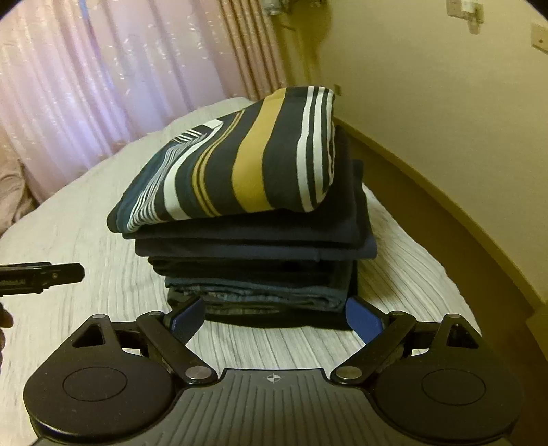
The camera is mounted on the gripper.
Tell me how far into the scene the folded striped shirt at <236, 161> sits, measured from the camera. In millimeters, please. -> about 239mm
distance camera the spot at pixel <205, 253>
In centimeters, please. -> about 32.9cm
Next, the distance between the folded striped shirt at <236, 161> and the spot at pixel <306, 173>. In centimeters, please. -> about 7.0cm
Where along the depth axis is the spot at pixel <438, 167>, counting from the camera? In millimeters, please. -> about 1123mm
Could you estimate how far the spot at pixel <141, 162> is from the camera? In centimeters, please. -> about 95.3cm
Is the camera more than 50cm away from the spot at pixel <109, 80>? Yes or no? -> yes
